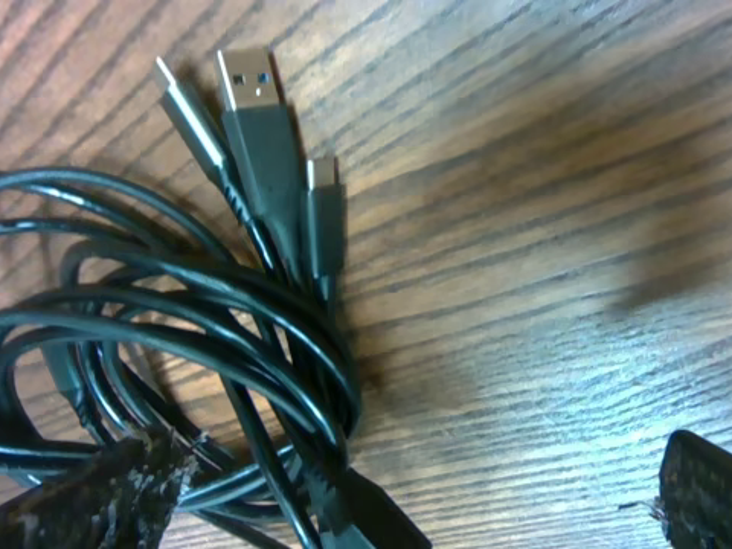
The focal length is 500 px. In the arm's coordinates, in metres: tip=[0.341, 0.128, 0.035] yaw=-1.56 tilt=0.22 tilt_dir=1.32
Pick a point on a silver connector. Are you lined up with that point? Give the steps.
Silver connector: at (247, 89)
Where the gripper would land: (463, 343)
Error right in the picture: about -0.052 m
Error up in the picture: about 0.066 m
Picture right, in the arm's axes = (cos(yaw), sin(yaw)) = (cos(-1.56), sin(-1.56)) = (0.011, -1.000)
Picture up, in the arm's axes = (-sin(yaw), cos(yaw)) = (1.000, 0.011)
Move = error right * picture right + error up * picture up = -0.052 * (0.011, -1.000) + 0.066 * (1.000, 0.011) = (0.065, 0.053) m
Target = tip + move = (0.341, 0.128) + (0.065, 0.053) = (0.406, 0.181) m
Distance to move = sqrt(0.065^2 + 0.053^2) = 0.084 m
Lined up (within 0.02 m)? 0.084 >= 0.02, so no
